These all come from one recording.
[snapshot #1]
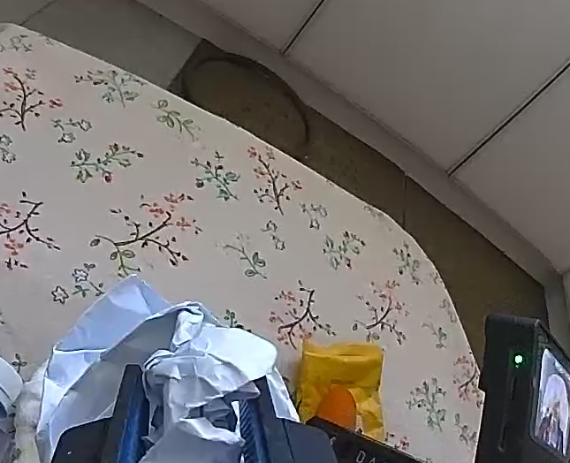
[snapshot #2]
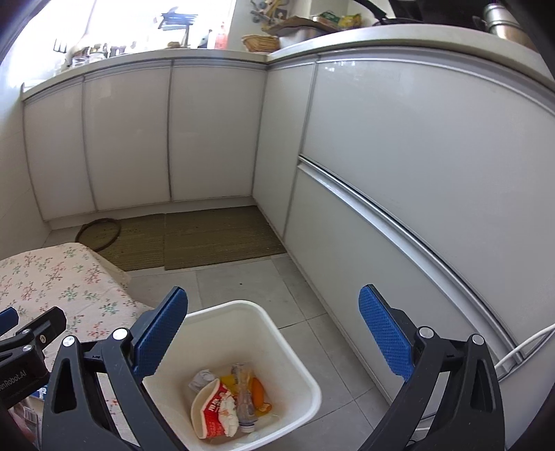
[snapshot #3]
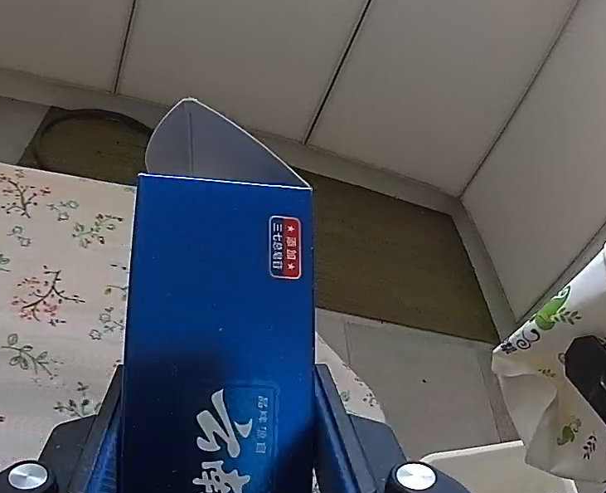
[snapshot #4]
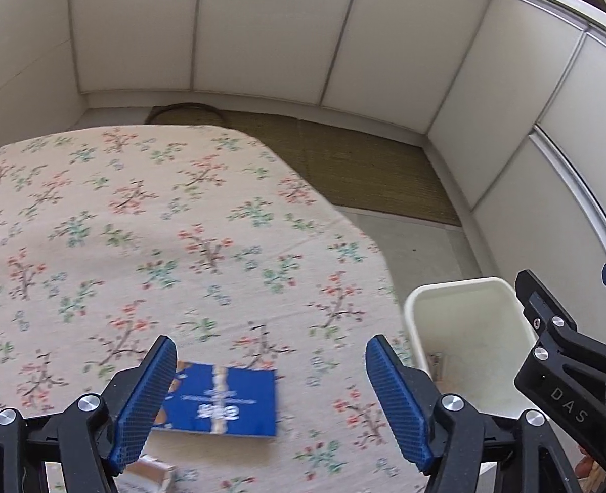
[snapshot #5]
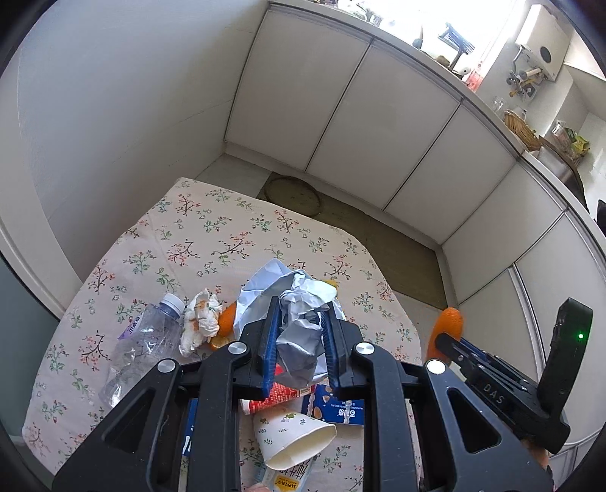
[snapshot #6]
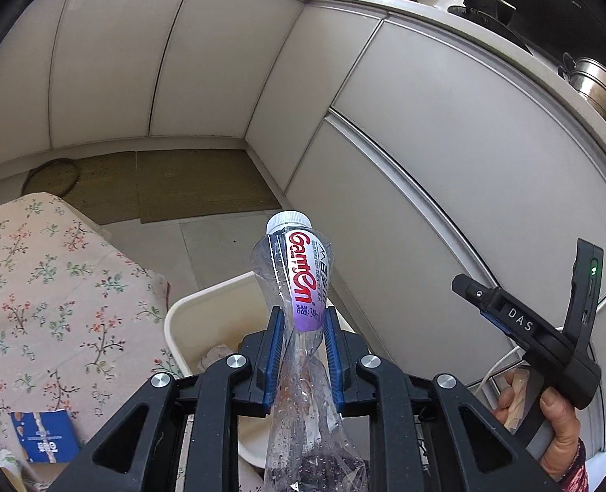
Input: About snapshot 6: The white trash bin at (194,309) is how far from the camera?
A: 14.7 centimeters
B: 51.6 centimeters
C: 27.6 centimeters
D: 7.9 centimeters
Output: C: 27.6 centimeters
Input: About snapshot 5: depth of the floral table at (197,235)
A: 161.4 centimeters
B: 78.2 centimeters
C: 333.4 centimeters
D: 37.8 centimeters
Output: D: 37.8 centimeters
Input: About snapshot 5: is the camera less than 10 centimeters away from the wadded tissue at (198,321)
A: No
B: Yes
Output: A: No
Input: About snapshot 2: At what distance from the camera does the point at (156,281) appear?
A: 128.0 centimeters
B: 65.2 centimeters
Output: B: 65.2 centimeters
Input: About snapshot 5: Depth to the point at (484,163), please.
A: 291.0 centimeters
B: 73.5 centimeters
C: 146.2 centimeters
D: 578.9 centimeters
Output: B: 73.5 centimeters
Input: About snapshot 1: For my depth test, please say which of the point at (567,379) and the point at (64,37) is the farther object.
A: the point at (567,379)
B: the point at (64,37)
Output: B: the point at (64,37)
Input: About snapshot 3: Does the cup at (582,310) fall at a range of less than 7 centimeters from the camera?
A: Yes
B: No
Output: B: No
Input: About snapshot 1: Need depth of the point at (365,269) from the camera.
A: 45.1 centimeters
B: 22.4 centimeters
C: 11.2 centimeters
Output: A: 45.1 centimeters
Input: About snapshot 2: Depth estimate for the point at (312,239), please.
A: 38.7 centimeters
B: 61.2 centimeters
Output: B: 61.2 centimeters
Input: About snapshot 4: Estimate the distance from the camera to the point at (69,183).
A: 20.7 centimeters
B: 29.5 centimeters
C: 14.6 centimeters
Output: B: 29.5 centimeters
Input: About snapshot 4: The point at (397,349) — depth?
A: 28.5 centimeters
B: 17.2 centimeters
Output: A: 28.5 centimeters
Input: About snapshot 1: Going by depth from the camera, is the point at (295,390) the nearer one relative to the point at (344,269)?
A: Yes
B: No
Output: A: Yes
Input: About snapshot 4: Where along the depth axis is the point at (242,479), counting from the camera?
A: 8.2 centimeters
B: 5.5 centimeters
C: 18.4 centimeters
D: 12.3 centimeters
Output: C: 18.4 centimeters
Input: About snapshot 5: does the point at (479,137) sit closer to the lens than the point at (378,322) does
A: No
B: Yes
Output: A: No
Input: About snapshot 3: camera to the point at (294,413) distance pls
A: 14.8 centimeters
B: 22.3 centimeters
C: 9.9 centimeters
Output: C: 9.9 centimeters
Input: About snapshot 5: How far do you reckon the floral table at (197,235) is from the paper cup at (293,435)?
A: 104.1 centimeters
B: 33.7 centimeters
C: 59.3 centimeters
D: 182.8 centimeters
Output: B: 33.7 centimeters
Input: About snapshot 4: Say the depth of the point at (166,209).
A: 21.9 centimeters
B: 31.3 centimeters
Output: B: 31.3 centimeters
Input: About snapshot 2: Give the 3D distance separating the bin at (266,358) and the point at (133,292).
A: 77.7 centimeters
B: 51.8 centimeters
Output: B: 51.8 centimeters
